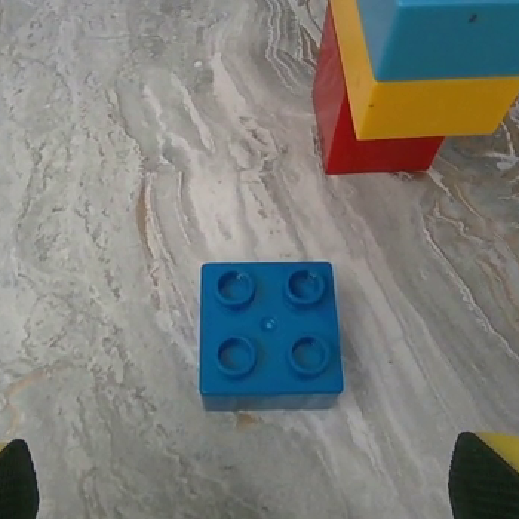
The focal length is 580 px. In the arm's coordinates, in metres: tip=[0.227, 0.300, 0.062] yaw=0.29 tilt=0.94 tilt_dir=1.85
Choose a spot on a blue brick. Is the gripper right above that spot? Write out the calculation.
Blue brick: pixel (270, 353)
Going straight down, the gripper lands at: (239, 495)
Error right in the picture ≈ 0.008 m
Error up in the picture ≈ 0.028 m
Picture right, in the arm's axes = (cos(yaw), sin(yaw)) = (cos(0.29), sin(0.29)) = (0.958, 0.286)
Picture up, in the arm's axes = (-sin(yaw), cos(yaw)) = (-0.286, 0.958)
Move = error right × picture right + error up × picture up = 0.008 × (0.958, 0.286) + 0.028 × (-0.286, 0.958) = (0.000, 0.029) m
Goal = tip + move = (0.227, 0.300) + (0.000, 0.029) = (0.227, 0.329) m
Length of the move = √(0.000² + 0.029²) = 0.029 m
Lined up (within 0.02 m)? 0.029 ≥ 0.02, so no
